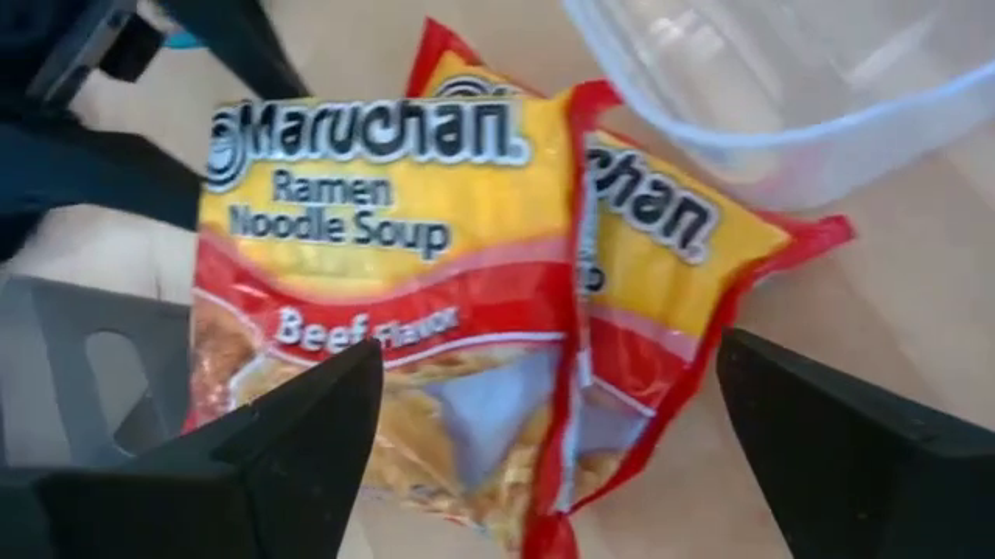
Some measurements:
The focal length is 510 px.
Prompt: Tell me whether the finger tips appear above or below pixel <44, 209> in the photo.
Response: Below.

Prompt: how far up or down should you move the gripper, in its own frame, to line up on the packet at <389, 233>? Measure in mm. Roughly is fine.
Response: 24 mm up.

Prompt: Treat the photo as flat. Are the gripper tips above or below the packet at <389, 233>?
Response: Below.

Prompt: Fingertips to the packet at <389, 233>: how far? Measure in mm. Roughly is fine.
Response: About 49 mm.

